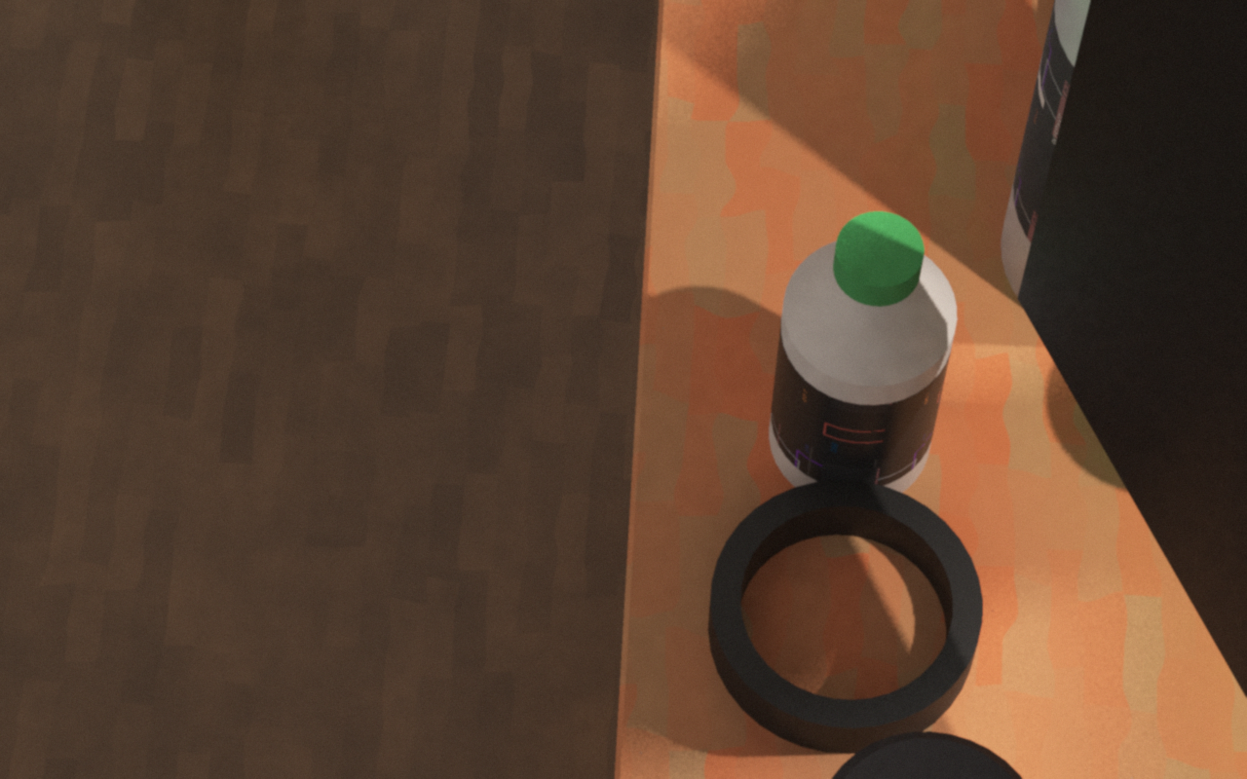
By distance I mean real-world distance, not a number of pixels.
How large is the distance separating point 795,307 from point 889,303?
4.0 cm

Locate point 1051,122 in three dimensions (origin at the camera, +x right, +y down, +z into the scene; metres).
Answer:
(0.152, -0.095, 1.077)

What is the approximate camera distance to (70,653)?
212.4 centimetres

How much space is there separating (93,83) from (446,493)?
453mm

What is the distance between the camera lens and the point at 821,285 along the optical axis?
1047 millimetres

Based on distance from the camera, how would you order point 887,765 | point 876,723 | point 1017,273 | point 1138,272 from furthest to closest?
point 1017,273
point 876,723
point 887,765
point 1138,272

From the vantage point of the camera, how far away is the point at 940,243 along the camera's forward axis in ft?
3.895

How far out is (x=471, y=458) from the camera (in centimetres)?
220.2

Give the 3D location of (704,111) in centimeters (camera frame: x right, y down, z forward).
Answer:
(3.3, -11.1, 121.6)

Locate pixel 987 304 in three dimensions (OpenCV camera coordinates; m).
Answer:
(0.140, -0.033, 1.174)

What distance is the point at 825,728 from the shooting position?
106.6 centimetres

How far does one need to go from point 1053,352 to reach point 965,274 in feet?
0.624

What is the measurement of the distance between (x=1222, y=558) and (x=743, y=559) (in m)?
0.224

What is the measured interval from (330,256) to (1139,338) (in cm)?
141.7

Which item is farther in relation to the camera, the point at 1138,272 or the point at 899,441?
the point at 899,441

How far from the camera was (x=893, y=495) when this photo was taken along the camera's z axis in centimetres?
110.7

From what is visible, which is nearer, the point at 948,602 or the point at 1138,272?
the point at 1138,272

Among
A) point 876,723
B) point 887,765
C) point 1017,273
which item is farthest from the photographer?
point 1017,273

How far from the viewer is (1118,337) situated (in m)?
0.934

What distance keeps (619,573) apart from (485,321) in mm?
228

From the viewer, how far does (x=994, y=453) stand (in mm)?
1143

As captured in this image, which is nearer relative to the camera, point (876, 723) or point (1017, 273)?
point (876, 723)

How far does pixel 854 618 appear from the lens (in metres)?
1.110
